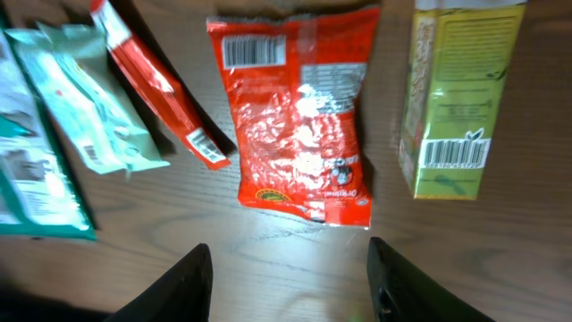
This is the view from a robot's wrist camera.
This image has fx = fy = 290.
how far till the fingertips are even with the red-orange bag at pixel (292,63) Approximately 11.8 cm.
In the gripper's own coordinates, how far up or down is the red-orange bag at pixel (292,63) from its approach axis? Up by 5.1 cm.
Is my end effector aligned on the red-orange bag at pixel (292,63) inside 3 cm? No.
